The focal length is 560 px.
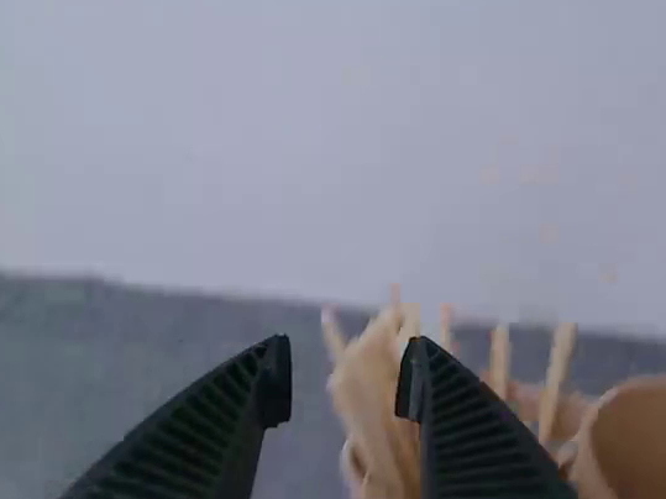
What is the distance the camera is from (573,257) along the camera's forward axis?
1.480ft

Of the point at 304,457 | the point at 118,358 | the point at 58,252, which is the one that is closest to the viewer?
the point at 304,457

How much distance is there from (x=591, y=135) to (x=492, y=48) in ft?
0.311

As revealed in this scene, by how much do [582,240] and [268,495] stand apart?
300 mm

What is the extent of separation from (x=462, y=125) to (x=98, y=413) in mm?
326

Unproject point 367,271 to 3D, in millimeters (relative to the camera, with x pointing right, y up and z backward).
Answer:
(31, -19, -491)

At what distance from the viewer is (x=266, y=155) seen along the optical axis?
1.445ft

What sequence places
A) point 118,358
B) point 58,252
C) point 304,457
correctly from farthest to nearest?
point 58,252 → point 118,358 → point 304,457

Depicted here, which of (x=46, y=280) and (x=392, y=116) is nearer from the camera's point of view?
(x=392, y=116)

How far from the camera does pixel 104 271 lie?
0.529m

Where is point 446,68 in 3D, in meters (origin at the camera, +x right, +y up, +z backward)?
(0.078, 0.124, -0.381)

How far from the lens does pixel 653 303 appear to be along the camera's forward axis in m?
0.462

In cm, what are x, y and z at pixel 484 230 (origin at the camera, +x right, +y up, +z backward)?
(12.3, 1.5, -44.9)

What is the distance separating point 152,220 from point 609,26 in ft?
1.259

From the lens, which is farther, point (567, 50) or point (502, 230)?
point (502, 230)

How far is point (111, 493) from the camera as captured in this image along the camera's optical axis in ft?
0.259

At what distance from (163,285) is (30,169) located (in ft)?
0.496

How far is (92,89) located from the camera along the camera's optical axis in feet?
1.415

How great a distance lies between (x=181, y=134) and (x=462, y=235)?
0.241 m

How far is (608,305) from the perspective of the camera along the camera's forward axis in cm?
47.2

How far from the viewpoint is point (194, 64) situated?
0.407 m

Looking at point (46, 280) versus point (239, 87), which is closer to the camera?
point (239, 87)

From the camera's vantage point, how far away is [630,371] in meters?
0.431
